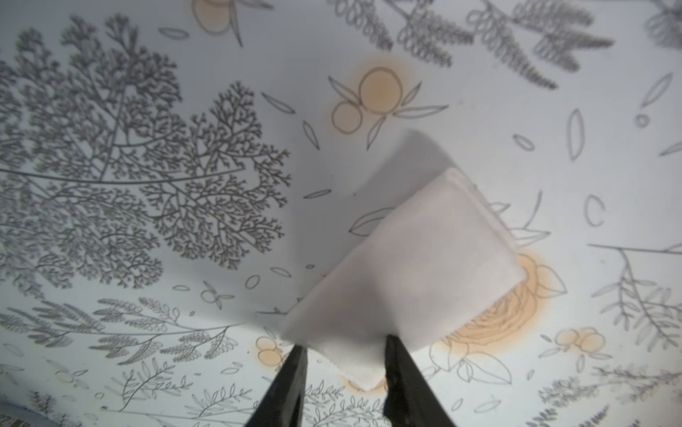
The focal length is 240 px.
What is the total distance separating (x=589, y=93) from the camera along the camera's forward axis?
0.064 m

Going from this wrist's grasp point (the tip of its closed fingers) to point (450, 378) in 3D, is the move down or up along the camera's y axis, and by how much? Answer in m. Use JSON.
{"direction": "down", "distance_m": 0.018}

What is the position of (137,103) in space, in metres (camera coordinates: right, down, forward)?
(-0.061, -0.030, 0.071)

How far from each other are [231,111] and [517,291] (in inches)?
4.39

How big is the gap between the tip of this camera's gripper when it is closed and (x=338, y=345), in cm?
0.4

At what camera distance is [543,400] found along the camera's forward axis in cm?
10.7

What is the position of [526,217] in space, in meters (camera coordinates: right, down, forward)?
(0.058, 0.002, 0.077)

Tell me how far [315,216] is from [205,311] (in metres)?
0.063

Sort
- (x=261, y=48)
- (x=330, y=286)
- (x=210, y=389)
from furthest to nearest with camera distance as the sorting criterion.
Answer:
1. (x=210, y=389)
2. (x=330, y=286)
3. (x=261, y=48)

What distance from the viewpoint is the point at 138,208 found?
8.3 centimetres

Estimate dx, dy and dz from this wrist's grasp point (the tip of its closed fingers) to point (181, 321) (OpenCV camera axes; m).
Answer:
(-0.069, -0.007, 0.006)

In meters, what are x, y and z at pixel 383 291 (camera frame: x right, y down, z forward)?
(0.014, 0.027, 0.087)

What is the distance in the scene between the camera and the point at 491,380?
104 millimetres

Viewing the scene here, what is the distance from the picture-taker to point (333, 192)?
3.04 inches

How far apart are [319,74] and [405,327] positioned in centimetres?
8.7

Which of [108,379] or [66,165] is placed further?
[108,379]

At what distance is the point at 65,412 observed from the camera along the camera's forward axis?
130 mm

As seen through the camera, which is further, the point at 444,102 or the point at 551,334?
the point at 551,334

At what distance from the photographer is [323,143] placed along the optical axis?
72mm

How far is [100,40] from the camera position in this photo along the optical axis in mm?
65

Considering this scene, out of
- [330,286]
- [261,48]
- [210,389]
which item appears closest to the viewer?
[261,48]

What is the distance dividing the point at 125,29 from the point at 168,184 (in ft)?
0.132

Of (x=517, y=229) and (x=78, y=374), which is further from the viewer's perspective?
(x=78, y=374)

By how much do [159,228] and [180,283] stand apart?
0.022 meters

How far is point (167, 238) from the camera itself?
3.41 inches

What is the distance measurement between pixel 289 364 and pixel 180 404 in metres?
0.091

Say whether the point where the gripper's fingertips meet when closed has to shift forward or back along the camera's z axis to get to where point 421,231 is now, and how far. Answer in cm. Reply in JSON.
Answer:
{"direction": "back", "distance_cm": 1.7}
